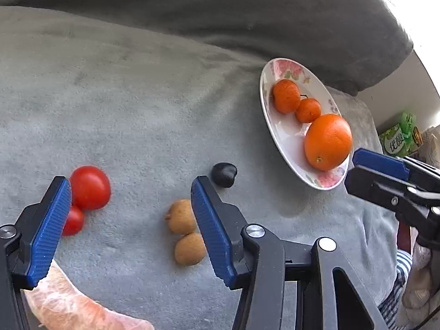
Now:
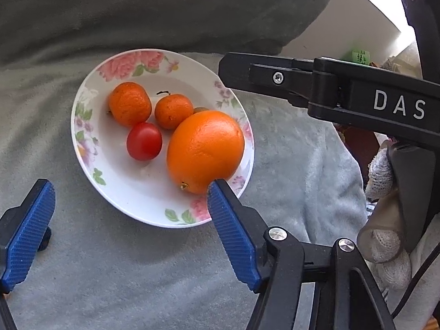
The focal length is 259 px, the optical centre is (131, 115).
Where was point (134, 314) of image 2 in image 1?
hidden
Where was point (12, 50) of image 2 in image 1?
[193, 26]
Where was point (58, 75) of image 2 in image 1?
[233, 58]
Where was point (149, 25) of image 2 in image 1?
[291, 45]
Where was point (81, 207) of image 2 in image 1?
[251, 161]
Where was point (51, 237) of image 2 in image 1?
[234, 180]
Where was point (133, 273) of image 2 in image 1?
[277, 222]
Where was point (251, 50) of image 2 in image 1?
[340, 87]
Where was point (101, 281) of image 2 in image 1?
[258, 224]
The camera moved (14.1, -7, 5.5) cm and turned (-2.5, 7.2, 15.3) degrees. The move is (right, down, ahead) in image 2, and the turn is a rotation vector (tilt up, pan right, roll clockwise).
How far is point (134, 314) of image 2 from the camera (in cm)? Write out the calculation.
Same point in image 1: hidden, so can't triangulate
Estimated depth ≈ 16.3 cm
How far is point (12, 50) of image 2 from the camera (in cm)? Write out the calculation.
Same point in image 1: (193, 26)
Lens distortion: too large to triangulate
Estimated depth ≈ 26.4 cm
